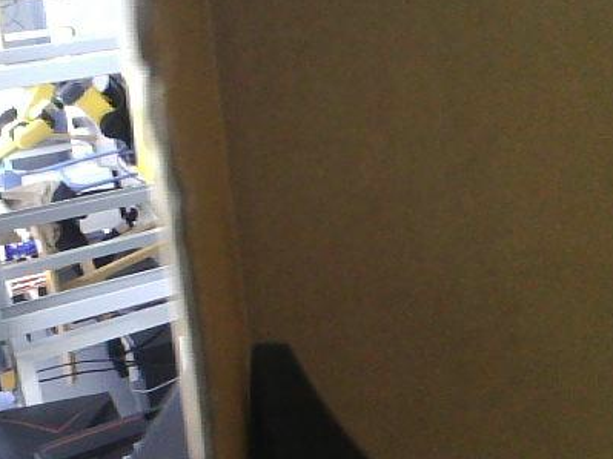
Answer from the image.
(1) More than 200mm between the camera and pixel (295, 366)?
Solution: No.
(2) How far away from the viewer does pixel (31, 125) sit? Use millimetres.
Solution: 2999mm.
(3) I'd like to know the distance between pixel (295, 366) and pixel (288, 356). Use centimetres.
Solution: 0.3cm.
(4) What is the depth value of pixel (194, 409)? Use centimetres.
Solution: 9.0cm.
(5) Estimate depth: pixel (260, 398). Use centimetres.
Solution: 9.9cm.
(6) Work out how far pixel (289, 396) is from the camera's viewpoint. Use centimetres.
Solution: 9.8cm.
